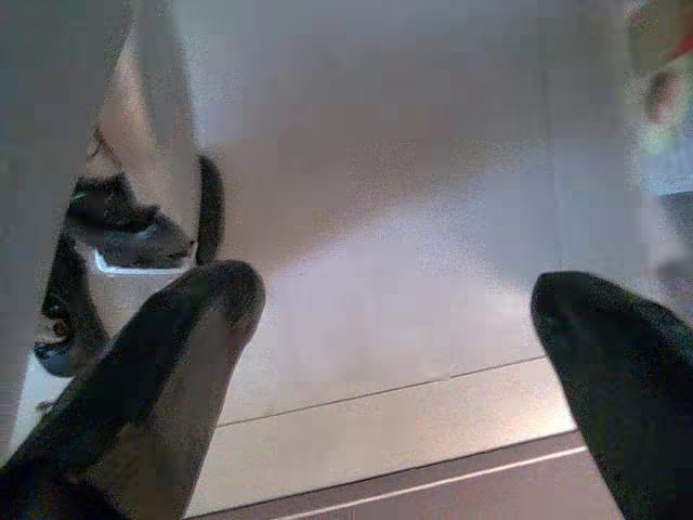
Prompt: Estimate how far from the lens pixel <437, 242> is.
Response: ~21.9 inches

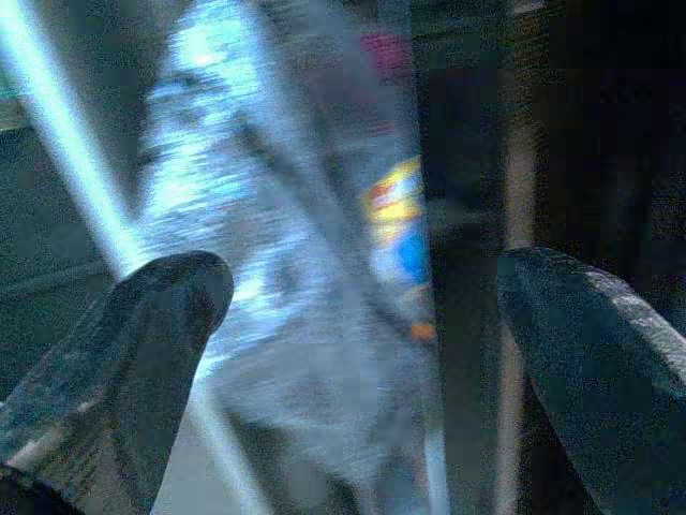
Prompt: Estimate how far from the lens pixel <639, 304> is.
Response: ~2.8 inches

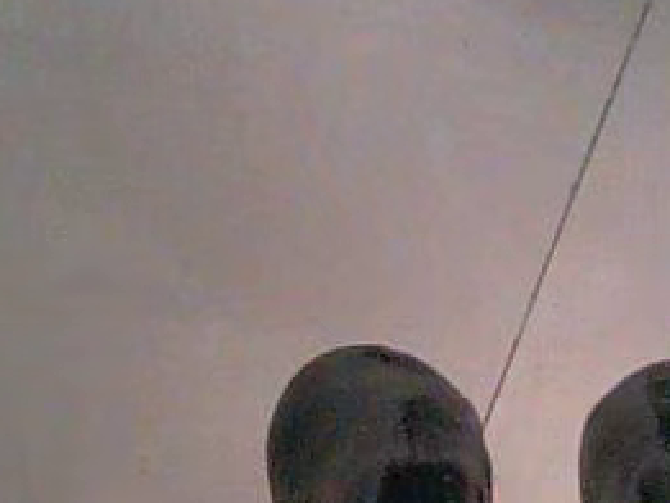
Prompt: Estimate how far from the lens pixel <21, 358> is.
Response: ~29.0 inches

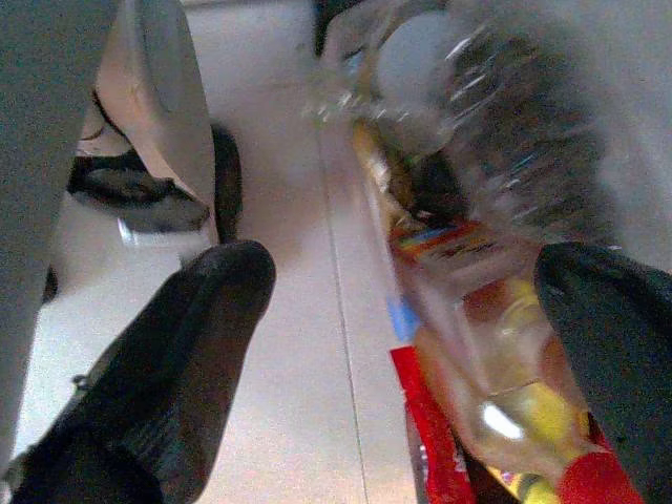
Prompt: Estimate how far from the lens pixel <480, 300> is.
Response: ~8.9 inches

